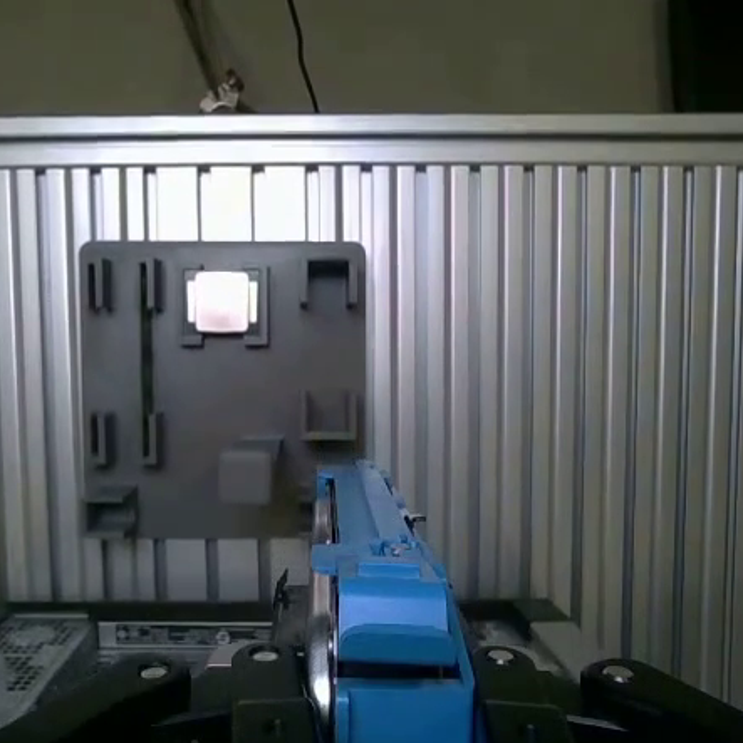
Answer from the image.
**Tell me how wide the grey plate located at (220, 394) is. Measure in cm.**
20.7cm or so.

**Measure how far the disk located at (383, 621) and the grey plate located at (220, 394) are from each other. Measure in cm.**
It comes to 38.4cm.

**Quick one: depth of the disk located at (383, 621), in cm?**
Approximately 11.3cm.

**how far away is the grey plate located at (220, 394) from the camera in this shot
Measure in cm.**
The grey plate located at (220, 394) sits about 48.5cm away.

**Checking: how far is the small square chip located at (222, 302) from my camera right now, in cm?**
Roughly 47.3cm.

